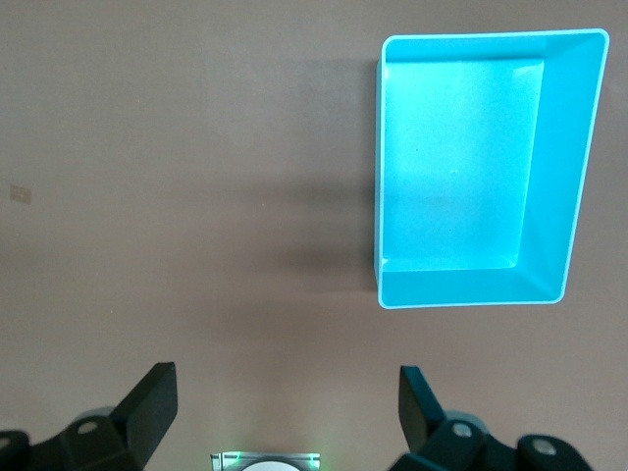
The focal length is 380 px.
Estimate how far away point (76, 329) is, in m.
0.611
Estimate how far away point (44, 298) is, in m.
0.595
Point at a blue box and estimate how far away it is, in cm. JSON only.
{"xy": [487, 115], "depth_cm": 51.3}
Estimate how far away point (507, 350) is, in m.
0.622
